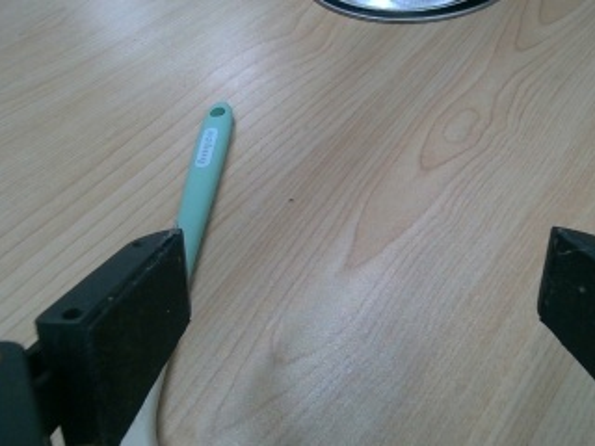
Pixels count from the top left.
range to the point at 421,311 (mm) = 137
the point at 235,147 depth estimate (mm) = 192
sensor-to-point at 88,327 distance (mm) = 62
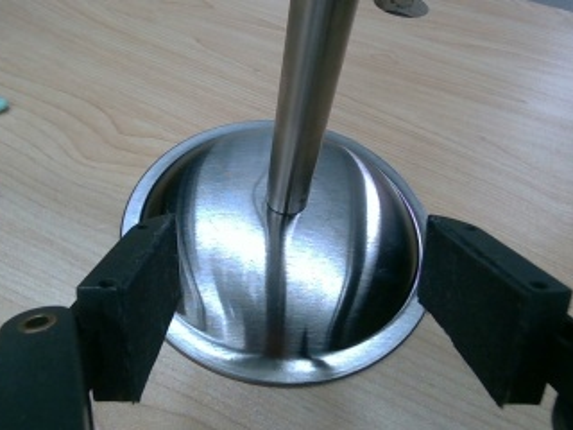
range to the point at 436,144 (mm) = 236
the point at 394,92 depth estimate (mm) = 266
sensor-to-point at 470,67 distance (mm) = 295
